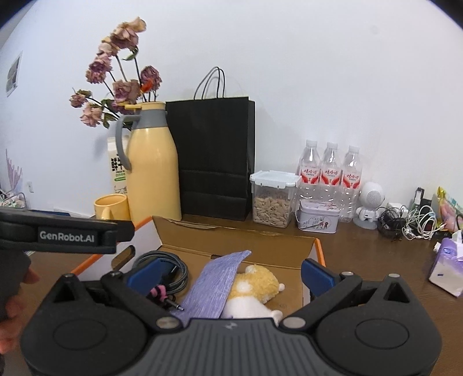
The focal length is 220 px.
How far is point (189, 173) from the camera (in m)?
0.587
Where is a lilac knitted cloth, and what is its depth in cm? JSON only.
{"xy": [205, 300], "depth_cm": 25.0}
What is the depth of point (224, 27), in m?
0.500
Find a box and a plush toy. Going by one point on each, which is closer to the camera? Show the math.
Box: pixel (274, 188), depth ≈ 51.5 cm
Plush toy: pixel (256, 286), depth ≈ 26.8 cm
Comparison: 26.8 < 51.5
Closer: plush toy
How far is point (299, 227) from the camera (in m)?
0.539
